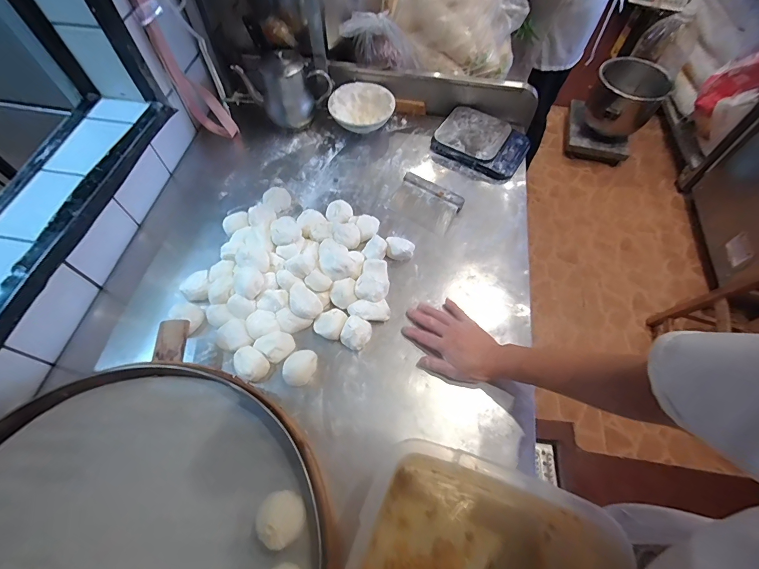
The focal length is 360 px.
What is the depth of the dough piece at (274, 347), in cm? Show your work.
Opposite edges: (290, 334), (266, 358)
True size ≈ 5.8 cm
Size in the image = √((290 - 266)² + (358 - 334)²) = 34 px
Distance from the camera = focal length · true size / size in the image = 360 · 5.8 / 34 = 61.4 cm
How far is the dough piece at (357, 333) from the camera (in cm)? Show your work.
Opposite edges: (364, 319), (348, 348)
True size ≈ 5.7 cm
Size in the image = √((364 - 348)² + (348 - 319)²) = 33 px
Distance from the camera = focal length · true size / size in the image = 360 · 5.7 / 33 = 62.2 cm
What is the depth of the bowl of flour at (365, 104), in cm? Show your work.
Opposite edges: (327, 105), (395, 105)
True size ≈ 16.6 cm
Size in the image = 395 - 327 = 68 px
Distance from the camera = focal length · true size / size in the image = 360 · 16.6 / 68 = 87.9 cm
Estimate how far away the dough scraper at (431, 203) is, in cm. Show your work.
Opposite edges: (398, 187), (453, 219)
True size ≈ 13.7 cm
Size in the image = √((453 - 398)² + (219 - 187)²) = 64 px
Distance from the camera = focal length · true size / size in the image = 360 · 13.7 / 64 = 77.1 cm
